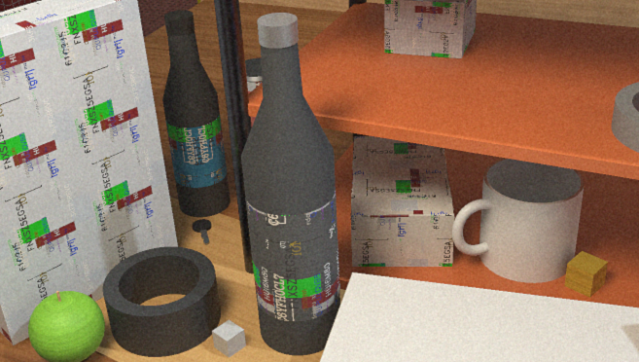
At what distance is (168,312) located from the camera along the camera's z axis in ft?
2.37

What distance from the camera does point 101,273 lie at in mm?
809

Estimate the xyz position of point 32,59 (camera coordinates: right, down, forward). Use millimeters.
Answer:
(-239, -101, 679)

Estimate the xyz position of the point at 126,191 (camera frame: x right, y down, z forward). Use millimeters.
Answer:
(-187, 10, 796)

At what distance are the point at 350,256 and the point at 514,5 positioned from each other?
718 millimetres

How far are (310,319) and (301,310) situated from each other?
14 mm

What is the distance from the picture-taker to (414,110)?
0.72 meters

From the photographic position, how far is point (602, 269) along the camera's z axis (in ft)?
2.53

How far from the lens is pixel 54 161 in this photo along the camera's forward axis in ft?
2.39

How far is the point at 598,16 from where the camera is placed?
133.9 centimetres

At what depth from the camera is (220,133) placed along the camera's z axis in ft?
2.98

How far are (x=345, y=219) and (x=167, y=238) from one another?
19.4 cm

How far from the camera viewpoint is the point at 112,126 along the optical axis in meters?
0.76

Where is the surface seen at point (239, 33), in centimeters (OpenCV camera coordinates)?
(-7.0, -12.8, 71.5)

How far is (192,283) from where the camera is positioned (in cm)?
80.5
